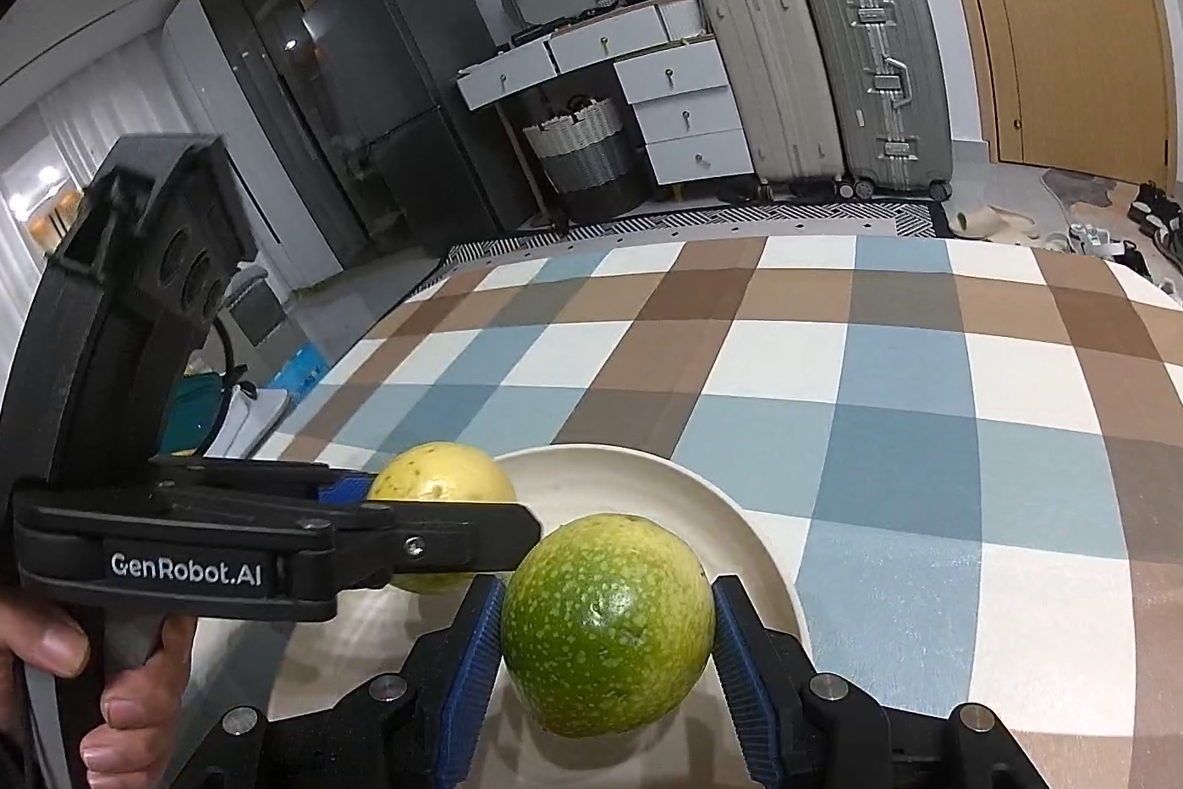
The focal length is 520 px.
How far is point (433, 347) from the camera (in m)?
0.40
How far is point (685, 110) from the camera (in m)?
1.39
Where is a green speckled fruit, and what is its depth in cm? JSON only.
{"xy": [606, 625], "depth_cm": 9.8}
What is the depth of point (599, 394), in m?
0.28
